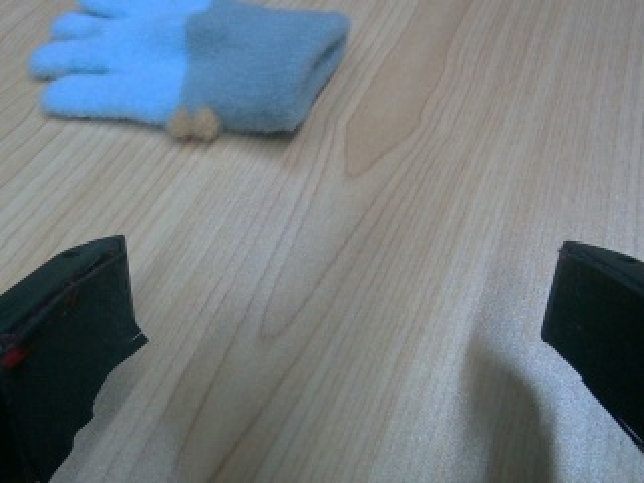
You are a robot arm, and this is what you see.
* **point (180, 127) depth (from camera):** 14.8 centimetres
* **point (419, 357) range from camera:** 10.9 centimetres
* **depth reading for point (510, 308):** 11.6 centimetres
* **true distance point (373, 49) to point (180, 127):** 8.4 centimetres
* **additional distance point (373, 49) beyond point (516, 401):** 7.3 centimetres
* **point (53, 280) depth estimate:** 6.8 centimetres
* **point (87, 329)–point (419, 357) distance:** 7.5 centimetres
